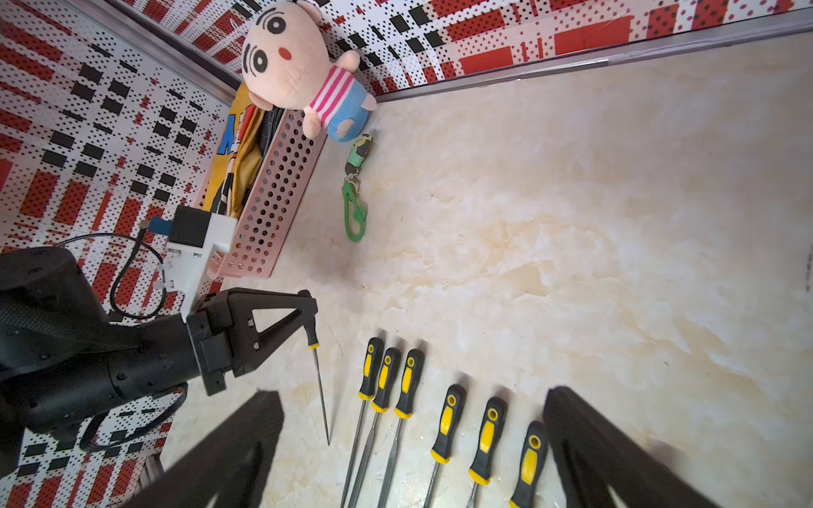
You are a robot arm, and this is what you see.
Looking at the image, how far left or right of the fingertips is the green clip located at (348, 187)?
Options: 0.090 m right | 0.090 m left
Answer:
0.090 m left
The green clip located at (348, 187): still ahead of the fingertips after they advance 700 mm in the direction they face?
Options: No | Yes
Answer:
No
